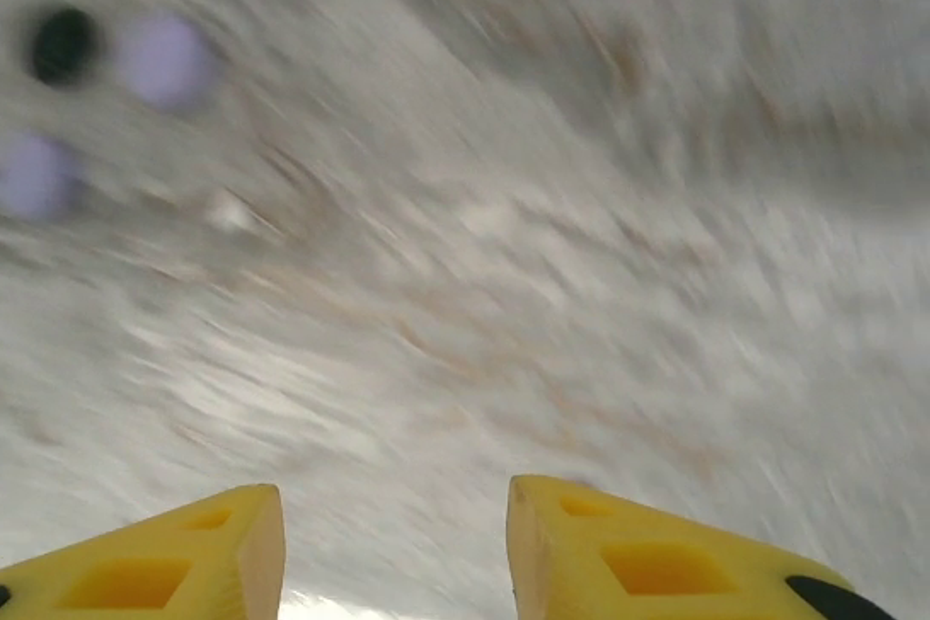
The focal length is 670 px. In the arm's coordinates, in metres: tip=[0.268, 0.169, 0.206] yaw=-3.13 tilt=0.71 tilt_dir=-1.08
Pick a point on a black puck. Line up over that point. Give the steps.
Black puck: at (65, 33)
Spot straight below the gripper: (572, 421)
Offset right in the image: about -0.262 m
Offset up in the image: about 0.218 m
Image right, in the arm's axes = (cos(yaw), sin(yaw)) = (cos(-3.13), sin(-3.13)) = (-1.000, -0.012)
Image up, in the arm's axes = (-sin(yaw), cos(yaw)) = (0.012, -1.000)
Move = offset right * image right + offset up * image up = -0.262 * (-1.000, -0.012) + 0.218 * (0.012, -1.000) = (0.265, -0.215) m
Goal = tip + move = (0.268, 0.169) + (0.265, -0.215) = (0.533, -0.046) m
Distance to move = sqrt(0.265^2 + (-0.215)^2) = 0.341 m
Lined up before the move (within 0.02 m)? 0.341 >= 0.02, so no
